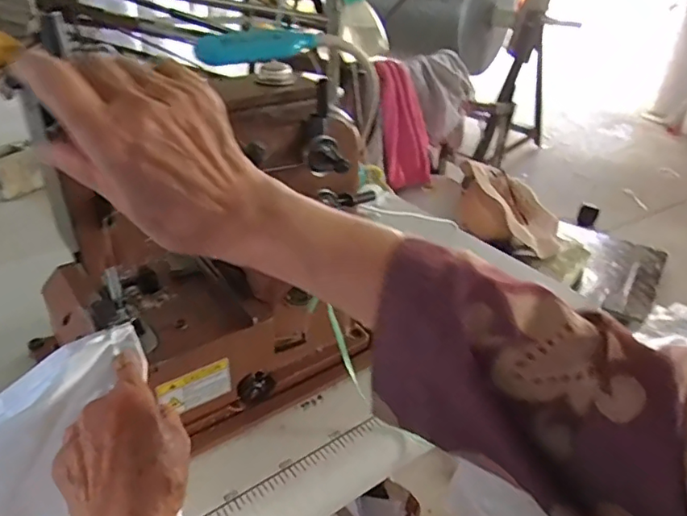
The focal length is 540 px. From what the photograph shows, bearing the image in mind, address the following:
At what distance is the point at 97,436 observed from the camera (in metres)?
0.322

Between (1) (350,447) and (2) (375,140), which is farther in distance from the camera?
(2) (375,140)

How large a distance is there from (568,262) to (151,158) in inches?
48.82

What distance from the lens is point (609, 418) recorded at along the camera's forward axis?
0.250 m

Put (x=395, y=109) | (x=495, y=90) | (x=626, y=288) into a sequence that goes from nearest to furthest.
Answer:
(x=395, y=109)
(x=626, y=288)
(x=495, y=90)

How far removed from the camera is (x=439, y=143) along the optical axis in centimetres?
132.2

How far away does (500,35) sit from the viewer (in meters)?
2.476

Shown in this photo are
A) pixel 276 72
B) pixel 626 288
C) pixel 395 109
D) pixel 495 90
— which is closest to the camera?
pixel 276 72

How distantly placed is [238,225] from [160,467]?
15.0 cm

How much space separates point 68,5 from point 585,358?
271.7cm

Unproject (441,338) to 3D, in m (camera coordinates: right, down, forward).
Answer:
(0.052, 0.043, 0.286)

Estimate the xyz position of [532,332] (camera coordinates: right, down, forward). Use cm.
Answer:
(10.1, 4.0, 28.5)

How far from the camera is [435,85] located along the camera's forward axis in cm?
128.4

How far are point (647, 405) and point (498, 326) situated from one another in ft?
0.250

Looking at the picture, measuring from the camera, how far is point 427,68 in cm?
128.9

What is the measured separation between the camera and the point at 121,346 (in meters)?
0.426

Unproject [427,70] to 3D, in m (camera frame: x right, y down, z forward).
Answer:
(0.202, -0.449, 1.283)

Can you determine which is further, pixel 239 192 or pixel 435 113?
pixel 435 113

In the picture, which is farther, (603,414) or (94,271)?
(94,271)

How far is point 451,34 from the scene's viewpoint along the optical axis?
2445 mm

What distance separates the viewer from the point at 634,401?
24.4 cm

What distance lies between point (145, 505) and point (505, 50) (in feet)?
8.456

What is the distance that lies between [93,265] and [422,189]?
979mm
